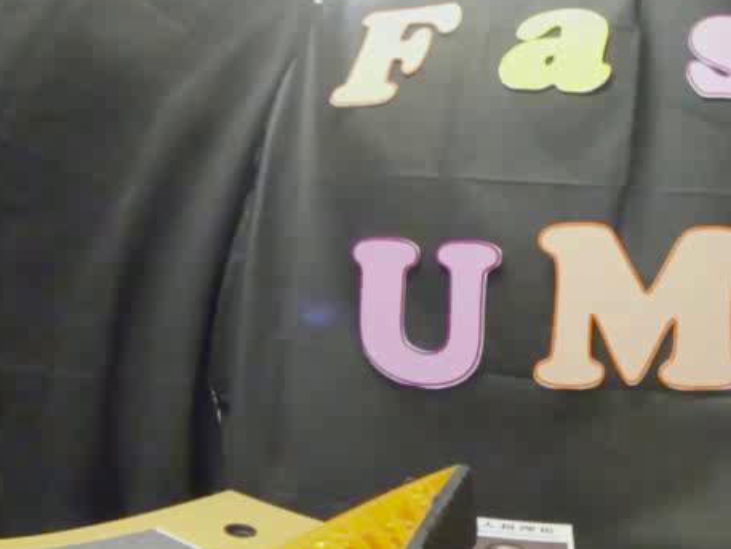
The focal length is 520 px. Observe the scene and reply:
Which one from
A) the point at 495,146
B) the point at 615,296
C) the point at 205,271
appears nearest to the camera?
the point at 615,296

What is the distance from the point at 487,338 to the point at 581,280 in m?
0.21

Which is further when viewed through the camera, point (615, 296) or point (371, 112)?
point (371, 112)

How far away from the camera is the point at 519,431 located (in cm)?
88.7

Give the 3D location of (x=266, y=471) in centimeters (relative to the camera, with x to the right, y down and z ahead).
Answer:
(-27.3, 49.4, 113.8)

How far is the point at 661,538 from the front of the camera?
70.5 cm

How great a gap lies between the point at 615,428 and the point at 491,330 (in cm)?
30.2

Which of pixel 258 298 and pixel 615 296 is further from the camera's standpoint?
pixel 258 298

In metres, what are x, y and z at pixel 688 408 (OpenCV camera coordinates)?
(0.514, 0.268, 0.722)

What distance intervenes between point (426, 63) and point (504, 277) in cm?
63.4

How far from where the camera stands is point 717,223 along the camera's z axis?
0.74m

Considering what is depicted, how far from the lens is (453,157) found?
3.491 feet

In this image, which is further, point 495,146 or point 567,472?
point 495,146

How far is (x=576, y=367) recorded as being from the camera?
0.84 meters

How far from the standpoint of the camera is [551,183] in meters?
0.93

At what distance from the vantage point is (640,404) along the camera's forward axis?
77.2cm

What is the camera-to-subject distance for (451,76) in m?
1.12

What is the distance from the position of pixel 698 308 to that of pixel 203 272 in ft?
3.44

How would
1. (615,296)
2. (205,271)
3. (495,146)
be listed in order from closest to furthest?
(615,296) → (495,146) → (205,271)

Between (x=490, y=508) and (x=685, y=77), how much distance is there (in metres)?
1.05

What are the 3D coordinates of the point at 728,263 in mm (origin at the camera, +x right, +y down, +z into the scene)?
(596, -22, 720)

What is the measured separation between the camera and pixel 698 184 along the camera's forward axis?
2.548 ft

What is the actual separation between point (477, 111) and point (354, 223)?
14.95 inches
